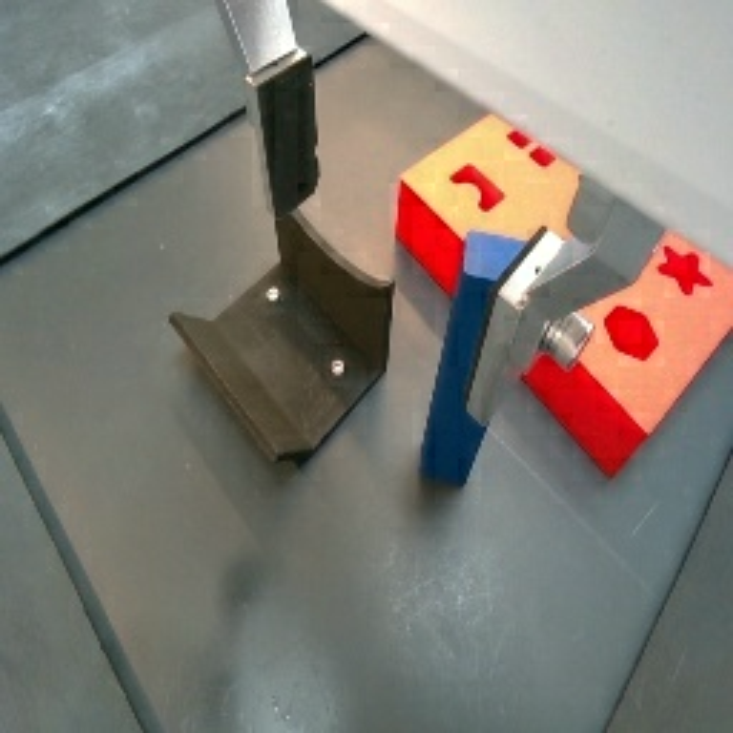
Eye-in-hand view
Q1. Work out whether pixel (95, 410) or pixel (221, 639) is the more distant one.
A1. pixel (95, 410)

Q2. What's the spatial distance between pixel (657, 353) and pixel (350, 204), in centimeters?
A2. 26.8

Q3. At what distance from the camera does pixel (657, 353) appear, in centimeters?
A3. 29.3

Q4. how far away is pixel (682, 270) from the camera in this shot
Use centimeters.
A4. 32.8

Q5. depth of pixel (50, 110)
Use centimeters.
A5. 40.0

